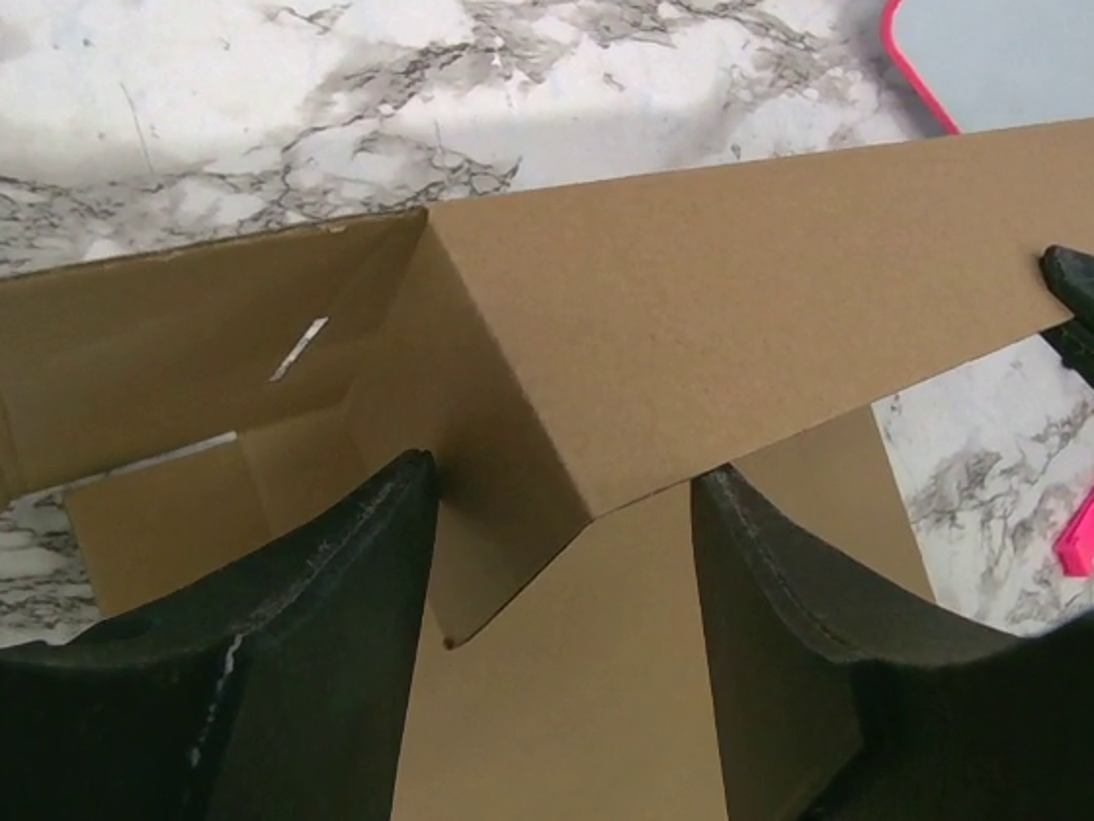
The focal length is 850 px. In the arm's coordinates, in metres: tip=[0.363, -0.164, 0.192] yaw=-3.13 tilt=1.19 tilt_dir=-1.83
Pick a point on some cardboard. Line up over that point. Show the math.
Cardboard: pixel (602, 337)
Where the gripper would land: (560, 468)
Offset right in the picture: about 0.002 m
Offset up in the picture: about 0.022 m
Picture right, in the arm's axes = (cos(yaw), sin(yaw)) = (cos(-3.13), sin(-3.13)) = (-1.000, -0.012)
Picture up, in the arm's axes = (-sin(yaw), cos(yaw)) = (0.012, -1.000)
Move = offset right * picture right + offset up * picture up = 0.002 * (-1.000, -0.012) + 0.022 * (0.012, -1.000) = (-0.002, -0.022) m
New position = tip + move = (0.363, -0.164) + (-0.002, -0.022) = (0.361, -0.186) m
Distance to move = sqrt((-0.002)^2 + (-0.022)^2) = 0.022 m
Already lined up (within 0.02 m)? 0.022 >= 0.02, so no
